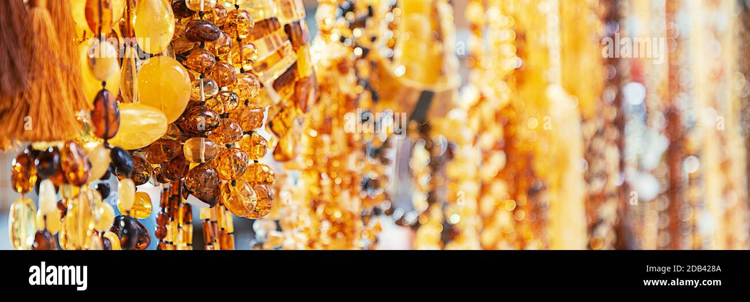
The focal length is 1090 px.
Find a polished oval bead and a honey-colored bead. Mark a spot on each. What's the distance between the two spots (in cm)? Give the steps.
Polished oval bead: pixel (139, 126), depth ≈ 52.9 cm
Honey-colored bead: pixel (22, 223), depth ≈ 52.0 cm
Gap in the image plane ≈ 7.1 cm
Depth gap = 52.9 − 52.0 = 0.9 cm
Distance = √(gap in the image plane² + depth gap²) = √(7.1² + 0.9²) = 7.2 cm
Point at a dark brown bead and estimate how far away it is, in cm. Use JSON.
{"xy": [105, 115], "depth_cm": 49.9}
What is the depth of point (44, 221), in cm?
52.6
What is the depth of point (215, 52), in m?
0.608
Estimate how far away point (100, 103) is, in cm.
50.0
